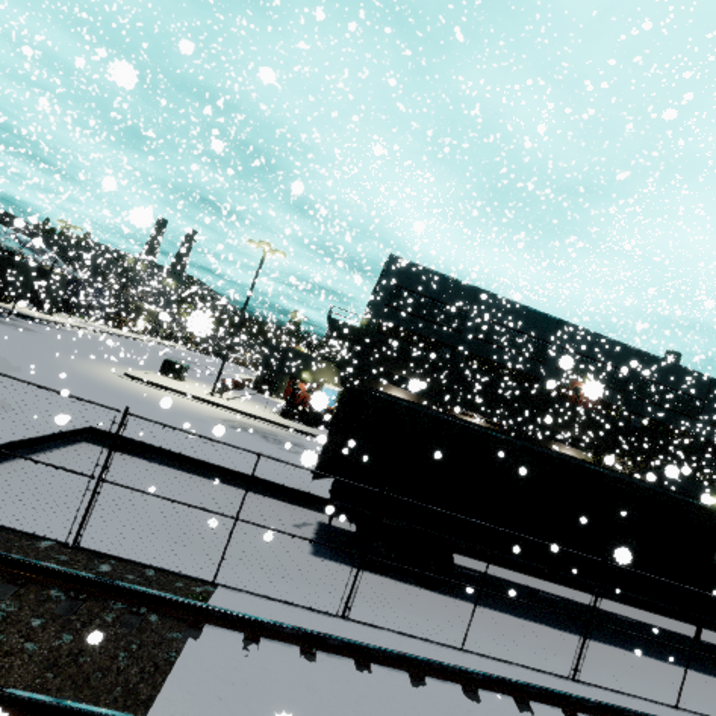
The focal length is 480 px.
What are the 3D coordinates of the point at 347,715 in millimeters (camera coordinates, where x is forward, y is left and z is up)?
(5372, 80, -3935)

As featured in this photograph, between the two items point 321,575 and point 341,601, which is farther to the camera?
point 321,575

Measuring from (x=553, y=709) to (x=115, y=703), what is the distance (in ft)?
18.5

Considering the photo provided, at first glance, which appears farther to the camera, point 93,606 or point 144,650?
point 93,606

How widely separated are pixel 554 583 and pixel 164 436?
13299mm

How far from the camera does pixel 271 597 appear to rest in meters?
7.89

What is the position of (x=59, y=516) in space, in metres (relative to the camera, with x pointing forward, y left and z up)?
(8.61, 4.85, -2.64)

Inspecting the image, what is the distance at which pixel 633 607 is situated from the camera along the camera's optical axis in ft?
49.2

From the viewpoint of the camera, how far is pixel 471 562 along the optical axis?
47.4ft

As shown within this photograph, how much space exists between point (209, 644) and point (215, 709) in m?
1.12

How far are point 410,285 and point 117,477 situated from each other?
3183cm

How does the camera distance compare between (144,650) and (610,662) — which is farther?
(610,662)

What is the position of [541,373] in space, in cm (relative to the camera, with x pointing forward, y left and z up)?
(4125, -1638, -138)

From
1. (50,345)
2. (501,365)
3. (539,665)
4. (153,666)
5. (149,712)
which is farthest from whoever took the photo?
(501,365)

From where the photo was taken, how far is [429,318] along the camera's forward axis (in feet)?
134

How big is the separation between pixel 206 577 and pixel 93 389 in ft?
54.1

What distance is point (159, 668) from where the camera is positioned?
5346mm

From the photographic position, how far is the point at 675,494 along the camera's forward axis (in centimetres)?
1135

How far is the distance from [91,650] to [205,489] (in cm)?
831

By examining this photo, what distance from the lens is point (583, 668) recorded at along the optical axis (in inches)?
340

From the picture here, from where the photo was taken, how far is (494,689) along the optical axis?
6.61 metres

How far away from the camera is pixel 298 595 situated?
8.23m

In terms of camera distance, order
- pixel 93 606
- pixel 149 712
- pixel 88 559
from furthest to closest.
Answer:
pixel 88 559 > pixel 93 606 > pixel 149 712
